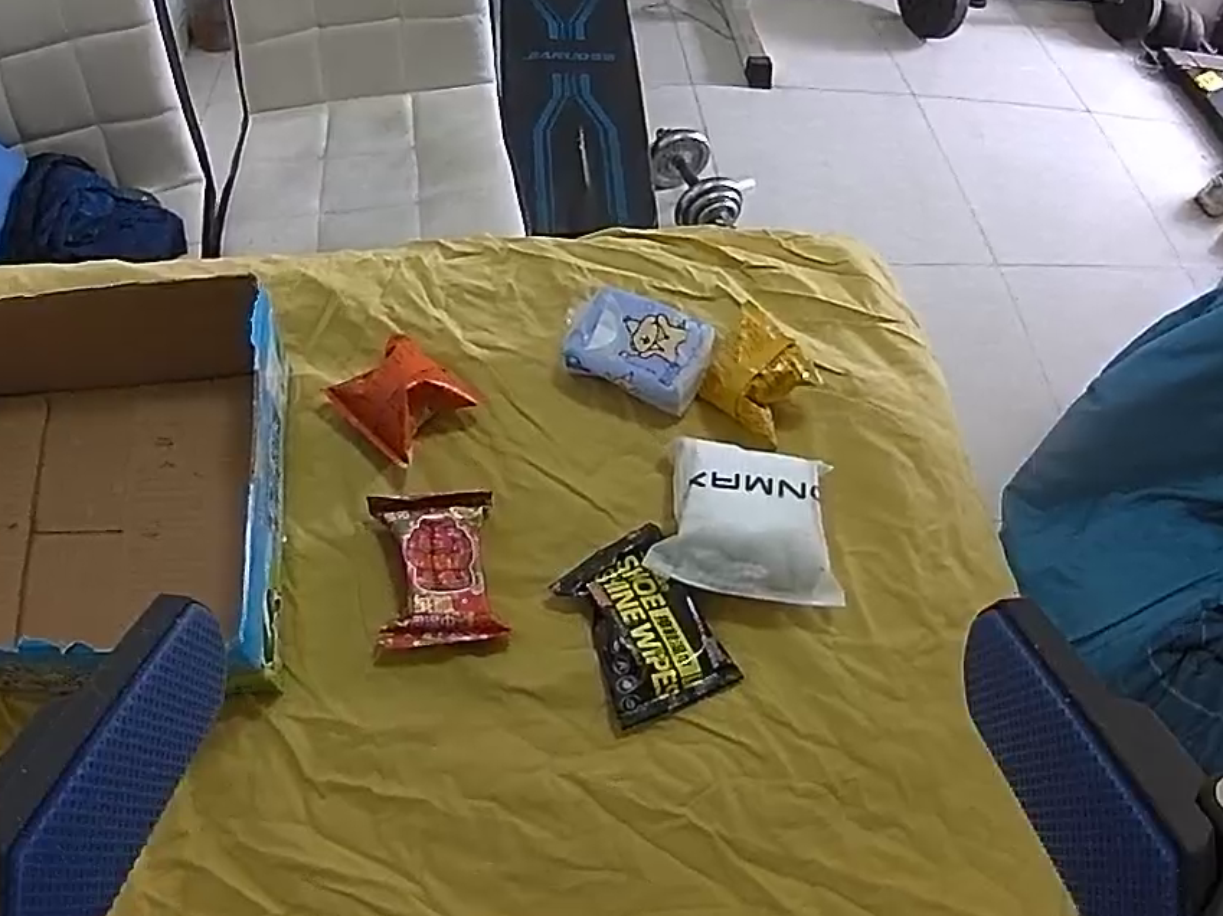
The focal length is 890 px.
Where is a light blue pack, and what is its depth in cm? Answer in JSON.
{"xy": [643, 352], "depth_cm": 64.5}
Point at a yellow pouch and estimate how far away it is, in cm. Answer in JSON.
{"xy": [752, 366], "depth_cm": 62.8}
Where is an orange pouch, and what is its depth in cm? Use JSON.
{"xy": [398, 402], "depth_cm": 61.1}
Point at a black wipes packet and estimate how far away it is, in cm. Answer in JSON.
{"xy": [651, 628], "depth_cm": 54.8}
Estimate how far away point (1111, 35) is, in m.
2.459
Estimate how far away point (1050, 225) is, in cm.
188.7
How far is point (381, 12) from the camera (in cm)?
122.4
